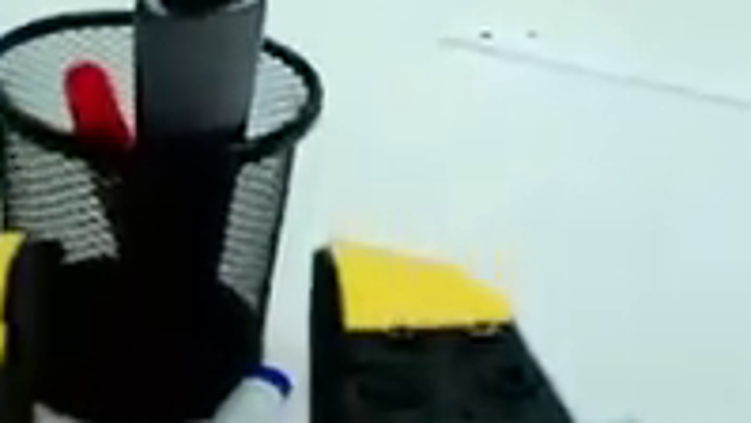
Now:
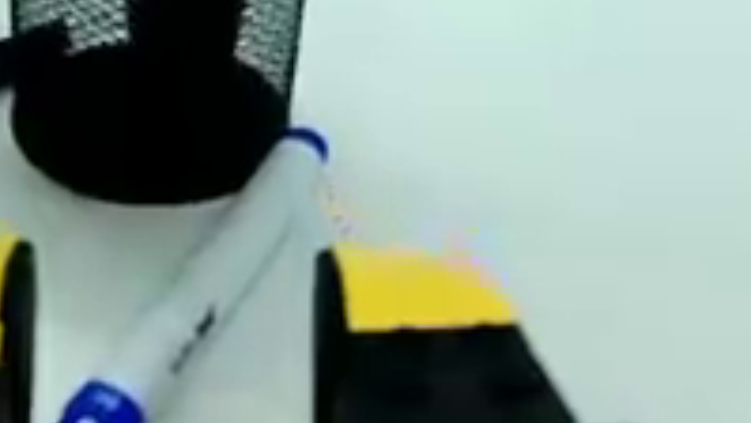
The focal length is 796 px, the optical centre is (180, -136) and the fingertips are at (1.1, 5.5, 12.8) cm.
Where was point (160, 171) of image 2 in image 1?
[135, 390]
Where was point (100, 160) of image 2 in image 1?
[80, 381]
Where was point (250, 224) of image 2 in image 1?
out of view
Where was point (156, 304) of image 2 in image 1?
out of view
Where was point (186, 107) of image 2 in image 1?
[163, 332]
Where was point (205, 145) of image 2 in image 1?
[177, 370]
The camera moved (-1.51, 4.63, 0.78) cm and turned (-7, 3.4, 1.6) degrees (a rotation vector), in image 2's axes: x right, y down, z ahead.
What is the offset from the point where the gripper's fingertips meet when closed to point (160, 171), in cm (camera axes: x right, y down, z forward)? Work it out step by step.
Match in image 1: (135, 390)
Lens distortion: too large to triangulate
Estimated depth ≈ 18.4 cm
Right of the camera ≈ -0.5 cm
Down from the camera ≈ 7.5 cm
Offset = (right, down, depth) - fingertips = (-0.5, 7.5, 18.4) - (1.1, 5.5, 12.8) = (-1.6, 2.0, 5.6) cm
If I closed now, would that point be between the fingertips? no
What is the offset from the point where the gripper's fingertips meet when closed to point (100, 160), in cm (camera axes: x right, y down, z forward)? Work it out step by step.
Match in image 1: (80, 381)
Lens distortion: too large to triangulate
Estimated depth ≈ 18.5 cm
Right of the camera ≈ -2.0 cm
Down from the camera ≈ 7.3 cm
Offset = (right, down, depth) - fingertips = (-2.0, 7.3, 18.5) - (1.1, 5.5, 12.8) = (-3.1, 1.8, 5.7) cm
If I closed now, would that point be between the fingertips? no
